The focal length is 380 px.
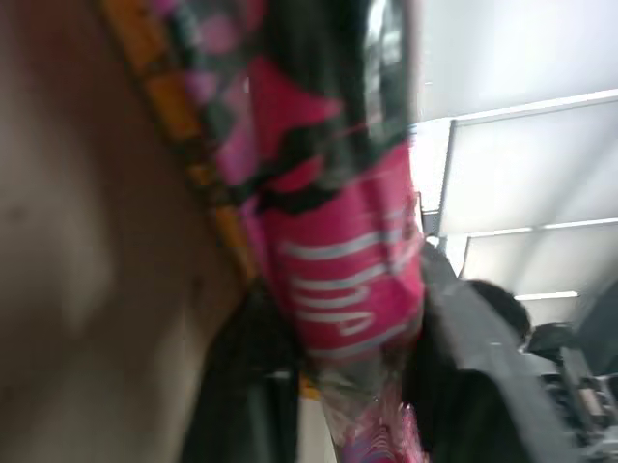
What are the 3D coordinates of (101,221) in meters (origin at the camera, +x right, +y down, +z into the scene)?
(-0.041, -0.002, 0.076)

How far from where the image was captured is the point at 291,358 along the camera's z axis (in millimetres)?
60

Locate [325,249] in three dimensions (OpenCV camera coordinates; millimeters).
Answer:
(2, 2, 55)

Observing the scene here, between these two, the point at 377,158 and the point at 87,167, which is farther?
the point at 87,167

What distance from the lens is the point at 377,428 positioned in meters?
0.079

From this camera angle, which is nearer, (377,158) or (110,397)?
(377,158)

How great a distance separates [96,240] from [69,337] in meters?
0.019

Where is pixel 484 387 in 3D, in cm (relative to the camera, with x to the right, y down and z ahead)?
(2.6, 2.3, 5.6)

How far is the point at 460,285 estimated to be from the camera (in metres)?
0.067

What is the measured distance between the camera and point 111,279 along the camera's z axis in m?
0.076

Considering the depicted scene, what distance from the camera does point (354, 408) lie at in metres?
0.076

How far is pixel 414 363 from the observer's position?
69 mm

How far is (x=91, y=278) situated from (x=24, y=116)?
30 millimetres

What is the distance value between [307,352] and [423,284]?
0.077 ft

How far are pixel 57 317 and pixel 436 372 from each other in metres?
0.064

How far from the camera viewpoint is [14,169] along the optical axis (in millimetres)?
61

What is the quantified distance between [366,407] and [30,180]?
7.3cm

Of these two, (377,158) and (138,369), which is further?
(138,369)

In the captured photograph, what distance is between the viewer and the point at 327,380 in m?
0.070

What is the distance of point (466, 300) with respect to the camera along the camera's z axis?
6.4 cm

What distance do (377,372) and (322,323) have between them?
1.6cm
